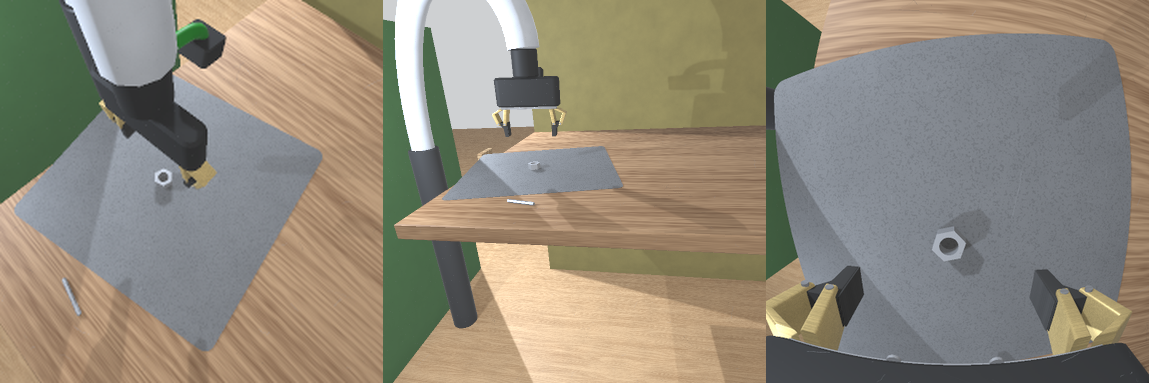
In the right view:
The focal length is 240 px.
**What's the camera depth reading for the nut at pixel 945,251? Roughly is fine. Reply in plain English.**
From the viewpoint of this photo, the nut at pixel 945,251 is 21 cm away.

**Check: point 979,267 nearer than 50 cm to camera?**
Yes.

**What is the distance between the camera and point 1061,250? Roughly is fine. Reply in plain English.**
The range from the camera to point 1061,250 is 22 cm.

**the camera and point 891,287 more than 30 cm apart?**
No.

**What depth would a depth sensor at the camera report for point 1109,274? Roughly is fine. Reply in plain English.**
Relative to the camera, point 1109,274 sits at a depth of 22 cm.

**Next, the distance between the nut at pixel 945,251 and point 979,267. Roughly is fine. Reply in plain English.**
Between the nut at pixel 945,251 and point 979,267, the distance is 4 cm.

